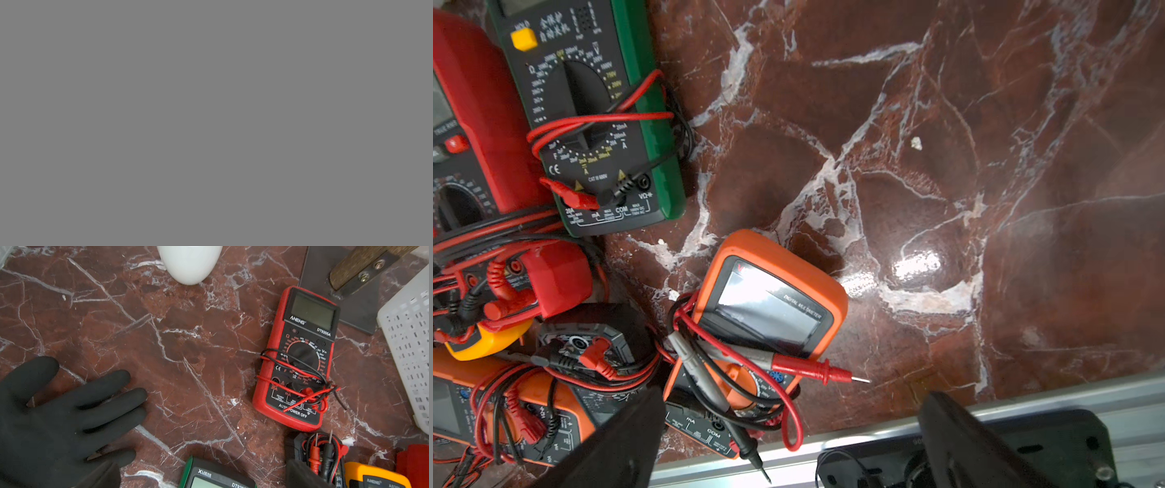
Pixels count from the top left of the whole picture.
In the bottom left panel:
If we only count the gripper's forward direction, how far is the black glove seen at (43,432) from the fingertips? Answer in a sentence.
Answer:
Moving straight along its axis, the tool tip reaches the level of the black glove seen at (43,432) after 2.8 in.
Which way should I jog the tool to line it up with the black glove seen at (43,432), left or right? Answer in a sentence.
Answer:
In the photo, the black glove seen at (43,432) is found to the left of the gripper.
